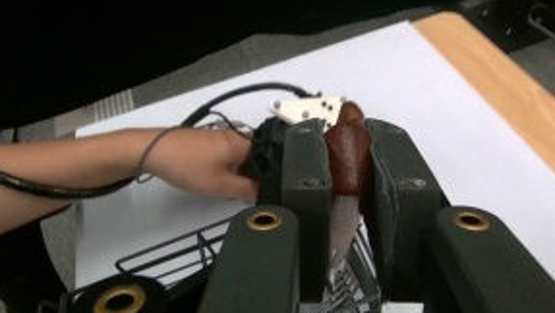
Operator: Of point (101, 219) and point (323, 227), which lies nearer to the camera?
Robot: point (323, 227)
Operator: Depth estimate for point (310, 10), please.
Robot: 1365 mm
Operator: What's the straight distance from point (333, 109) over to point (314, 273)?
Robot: 292 mm
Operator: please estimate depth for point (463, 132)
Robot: 464 mm
